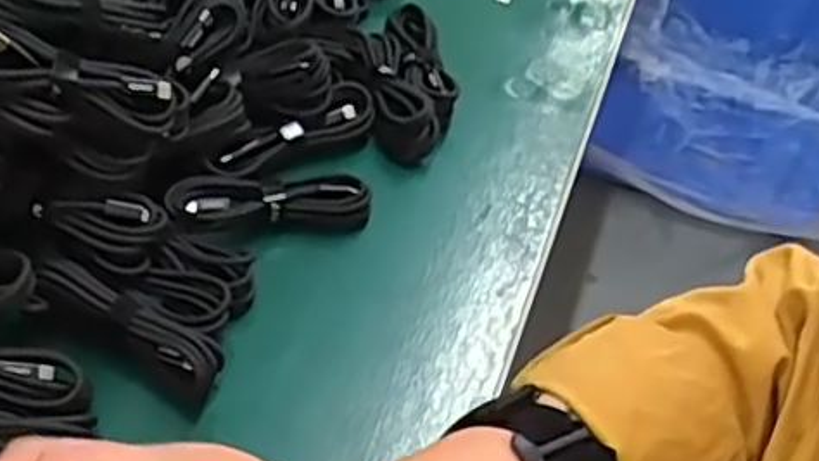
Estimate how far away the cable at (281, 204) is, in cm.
54.4
